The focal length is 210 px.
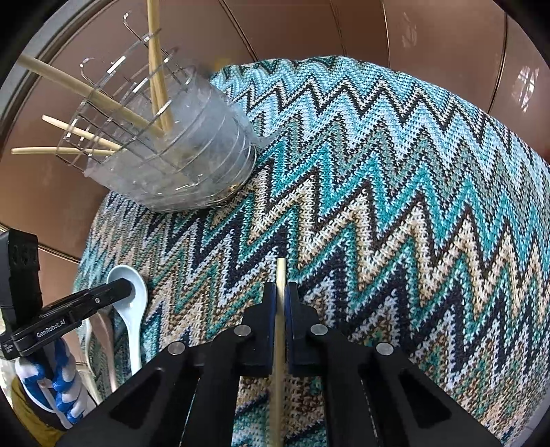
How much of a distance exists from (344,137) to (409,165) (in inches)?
2.11

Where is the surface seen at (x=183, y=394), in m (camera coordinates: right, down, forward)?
(-0.030, 0.050, 0.047)

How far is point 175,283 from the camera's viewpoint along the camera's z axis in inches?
5.88

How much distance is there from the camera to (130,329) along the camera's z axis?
0.142m

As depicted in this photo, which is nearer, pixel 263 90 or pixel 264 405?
pixel 264 405

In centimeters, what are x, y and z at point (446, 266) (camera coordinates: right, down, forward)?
(9.4, 1.8, 9.2)

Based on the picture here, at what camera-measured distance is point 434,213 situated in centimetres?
10.3

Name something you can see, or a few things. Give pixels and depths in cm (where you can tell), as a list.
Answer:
- single chopstick (281,275): 11.4 cm
- clear holder (179,165)
- zigzag cloth (395,179): 11.9 cm

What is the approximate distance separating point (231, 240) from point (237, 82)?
0.223m

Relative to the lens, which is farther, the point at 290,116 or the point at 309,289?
the point at 290,116

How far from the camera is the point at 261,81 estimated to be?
206mm

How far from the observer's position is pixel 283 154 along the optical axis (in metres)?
0.155

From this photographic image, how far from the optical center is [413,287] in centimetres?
9.6

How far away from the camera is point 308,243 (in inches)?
4.92

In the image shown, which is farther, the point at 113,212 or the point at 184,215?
the point at 113,212

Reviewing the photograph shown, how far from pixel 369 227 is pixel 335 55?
223mm

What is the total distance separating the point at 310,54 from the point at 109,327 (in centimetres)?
60.3

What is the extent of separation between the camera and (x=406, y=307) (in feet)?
0.307
